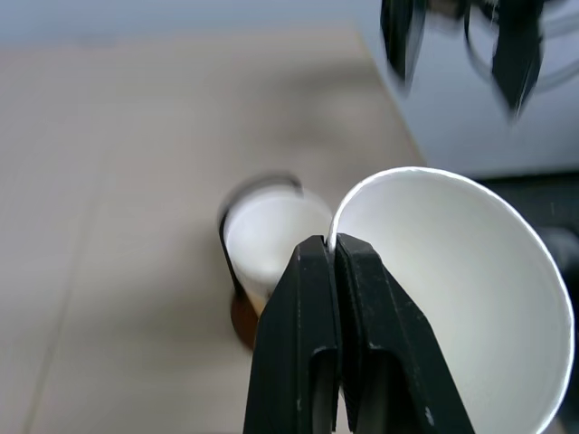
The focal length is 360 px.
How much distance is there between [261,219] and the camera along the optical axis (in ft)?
0.807

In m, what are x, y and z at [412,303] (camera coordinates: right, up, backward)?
(0.023, -0.016, -0.067)

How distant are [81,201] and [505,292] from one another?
0.437m

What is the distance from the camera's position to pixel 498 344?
0.112m

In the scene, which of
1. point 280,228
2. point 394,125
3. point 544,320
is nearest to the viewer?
point 544,320

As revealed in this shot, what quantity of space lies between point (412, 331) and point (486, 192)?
0.076 metres

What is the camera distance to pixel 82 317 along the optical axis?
325mm

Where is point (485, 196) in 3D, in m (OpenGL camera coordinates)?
(0.065, 0.008, -0.117)

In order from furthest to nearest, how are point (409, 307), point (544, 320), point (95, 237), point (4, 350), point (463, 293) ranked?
point (95, 237), point (4, 350), point (463, 293), point (544, 320), point (409, 307)

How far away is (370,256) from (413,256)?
6.5 centimetres

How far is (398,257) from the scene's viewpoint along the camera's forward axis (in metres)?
0.136

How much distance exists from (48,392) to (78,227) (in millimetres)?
173

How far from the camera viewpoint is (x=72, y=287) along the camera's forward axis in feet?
1.130

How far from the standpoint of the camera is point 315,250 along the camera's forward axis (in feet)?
0.265

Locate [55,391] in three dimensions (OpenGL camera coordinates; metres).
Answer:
(-0.192, -0.141, -0.287)

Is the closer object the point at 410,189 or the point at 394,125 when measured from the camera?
the point at 410,189

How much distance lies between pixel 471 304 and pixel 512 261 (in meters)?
0.020

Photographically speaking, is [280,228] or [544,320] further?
[280,228]

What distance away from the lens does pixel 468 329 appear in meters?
0.122

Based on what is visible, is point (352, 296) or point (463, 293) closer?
point (352, 296)

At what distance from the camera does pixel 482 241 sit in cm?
12.2

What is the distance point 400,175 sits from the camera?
0.117 metres
